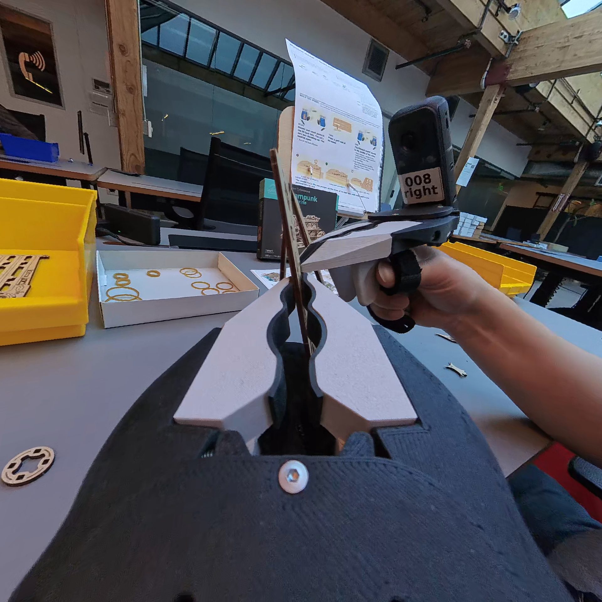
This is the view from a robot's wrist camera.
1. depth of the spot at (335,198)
0.626 m.
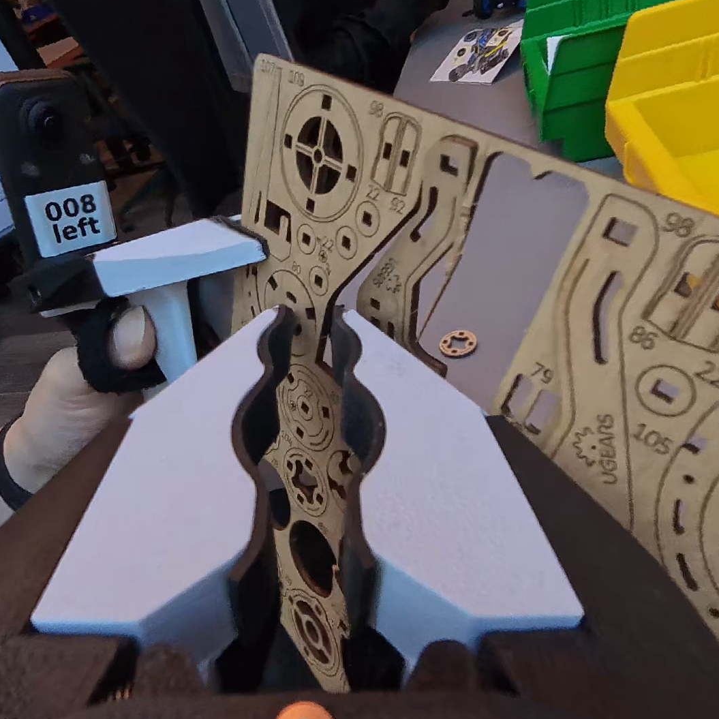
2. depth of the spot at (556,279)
0.100 m.
